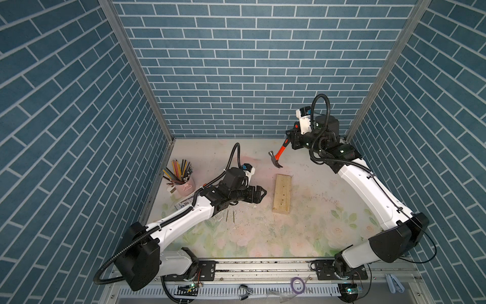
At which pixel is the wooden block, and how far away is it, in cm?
(281, 204), 89.8 cm
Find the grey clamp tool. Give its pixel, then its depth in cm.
(394, 285), 71.1 cm
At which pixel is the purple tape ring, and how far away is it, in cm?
(293, 279), 74.1 cm
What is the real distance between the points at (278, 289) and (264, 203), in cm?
35.6
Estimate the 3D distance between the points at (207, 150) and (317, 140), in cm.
76.4
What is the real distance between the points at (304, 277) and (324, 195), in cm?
40.1
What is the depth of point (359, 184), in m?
0.484
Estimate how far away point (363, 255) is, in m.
0.561
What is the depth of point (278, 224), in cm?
88.1
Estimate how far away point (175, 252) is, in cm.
60.4
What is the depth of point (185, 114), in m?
1.125
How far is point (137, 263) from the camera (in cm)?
40.6
